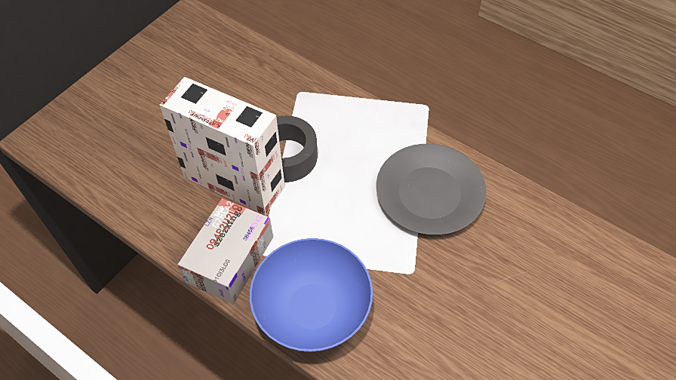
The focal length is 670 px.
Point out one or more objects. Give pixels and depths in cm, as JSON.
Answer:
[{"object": "box", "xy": [226, 250], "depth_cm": 103.7}, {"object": "plate", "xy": [431, 188], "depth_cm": 117.2}, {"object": "bowl", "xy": [311, 295], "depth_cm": 106.1}]

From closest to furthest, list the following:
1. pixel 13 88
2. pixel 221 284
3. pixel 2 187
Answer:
pixel 221 284
pixel 13 88
pixel 2 187

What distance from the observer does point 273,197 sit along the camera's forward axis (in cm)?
114.7

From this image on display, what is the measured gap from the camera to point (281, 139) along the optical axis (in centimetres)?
123.3

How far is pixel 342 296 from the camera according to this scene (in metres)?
1.057

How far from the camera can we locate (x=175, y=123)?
1048 mm

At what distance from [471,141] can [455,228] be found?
97.9 cm

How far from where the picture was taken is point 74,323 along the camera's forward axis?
67.59 inches

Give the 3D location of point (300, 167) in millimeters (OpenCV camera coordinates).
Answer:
(-65, -40, 1160)

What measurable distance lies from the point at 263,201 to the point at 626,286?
604mm

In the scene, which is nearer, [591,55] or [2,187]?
[2,187]

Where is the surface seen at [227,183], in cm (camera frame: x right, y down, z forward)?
(-18.6, -1.1, 112.3)

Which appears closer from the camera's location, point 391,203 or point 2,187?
point 391,203

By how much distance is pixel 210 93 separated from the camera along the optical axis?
1039 millimetres

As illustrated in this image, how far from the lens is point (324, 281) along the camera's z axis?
42.22 inches

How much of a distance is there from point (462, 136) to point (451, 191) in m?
0.918

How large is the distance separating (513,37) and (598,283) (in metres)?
1.400

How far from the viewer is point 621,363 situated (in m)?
1.002
